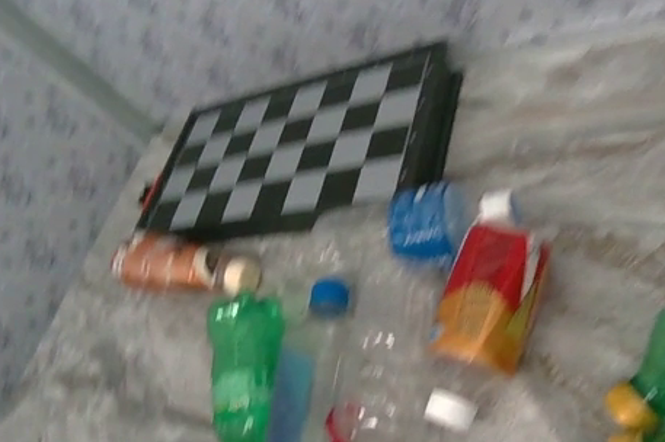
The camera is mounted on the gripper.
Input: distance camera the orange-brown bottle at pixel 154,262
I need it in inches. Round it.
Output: 22 inches
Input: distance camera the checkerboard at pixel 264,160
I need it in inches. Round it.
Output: 23 inches
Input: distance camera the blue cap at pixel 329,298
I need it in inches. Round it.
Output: 17 inches
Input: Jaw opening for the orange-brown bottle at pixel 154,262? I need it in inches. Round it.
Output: 2 inches
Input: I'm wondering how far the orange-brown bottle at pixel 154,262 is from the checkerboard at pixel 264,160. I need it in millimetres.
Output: 147 millimetres
